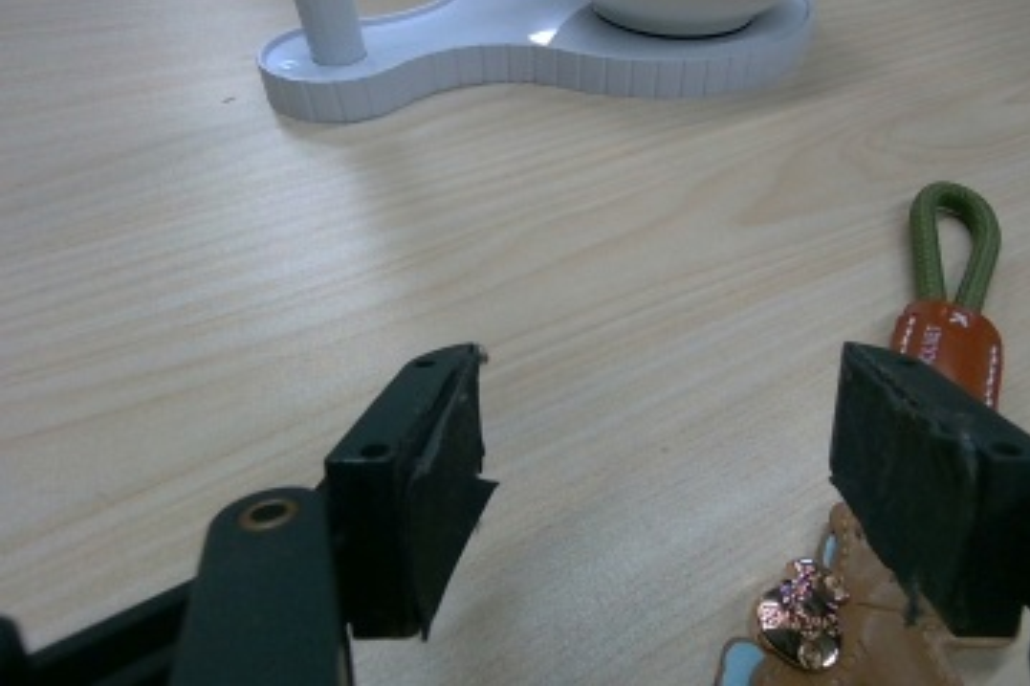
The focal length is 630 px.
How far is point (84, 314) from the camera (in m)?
0.15
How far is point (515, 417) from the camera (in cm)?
14.1
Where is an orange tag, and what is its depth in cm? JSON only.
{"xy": [945, 334], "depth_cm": 14.8}
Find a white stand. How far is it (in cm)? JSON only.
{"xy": [348, 70], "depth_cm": 22.5}
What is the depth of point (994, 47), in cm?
30.6
